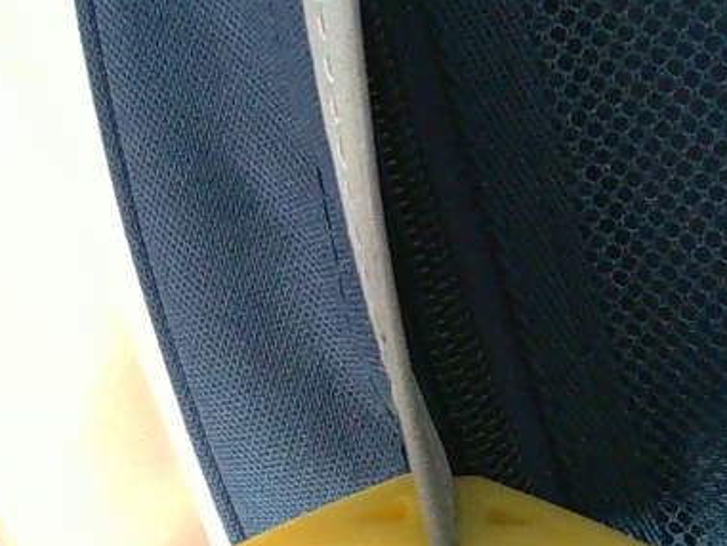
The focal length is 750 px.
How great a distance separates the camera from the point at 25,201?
0.647 m

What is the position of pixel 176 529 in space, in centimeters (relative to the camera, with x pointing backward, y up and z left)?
(-69.2, -22.7, 16.4)

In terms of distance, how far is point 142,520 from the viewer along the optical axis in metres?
0.675

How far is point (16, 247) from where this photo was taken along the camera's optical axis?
0.637m

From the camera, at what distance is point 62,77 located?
21.97 inches

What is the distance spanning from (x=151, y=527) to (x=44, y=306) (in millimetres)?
212

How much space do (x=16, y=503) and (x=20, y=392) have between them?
0.279ft

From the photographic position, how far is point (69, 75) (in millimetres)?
547

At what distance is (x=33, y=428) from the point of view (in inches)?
24.84

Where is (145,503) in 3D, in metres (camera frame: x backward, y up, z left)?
(-0.678, -0.198, 0.186)

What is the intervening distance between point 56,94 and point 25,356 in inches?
8.34

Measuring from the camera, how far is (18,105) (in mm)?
651

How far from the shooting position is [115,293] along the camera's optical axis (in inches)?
26.84

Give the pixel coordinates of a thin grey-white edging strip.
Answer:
(334,128)
